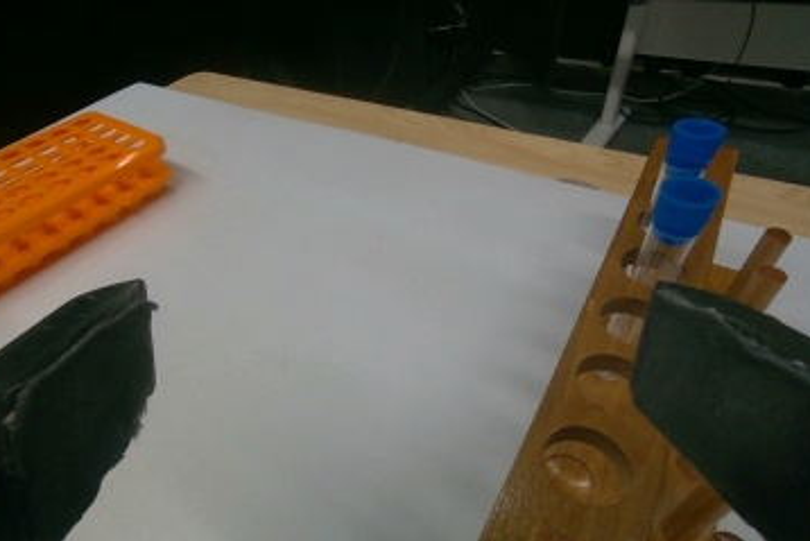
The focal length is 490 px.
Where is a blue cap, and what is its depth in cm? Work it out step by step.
Position in the image: (688, 195)
Edges: (676, 243), (694, 177)
Span in pixels = √((694 - 676)² + (243 - 177)²) = 68 px
Physical span ≈ 2.1 cm
Distance from the camera = focal length · physical span / span in pixels = 490 · 2.1 / 68 = 15.1 cm
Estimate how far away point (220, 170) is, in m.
0.449
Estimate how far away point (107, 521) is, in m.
0.224
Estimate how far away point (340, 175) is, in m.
0.419
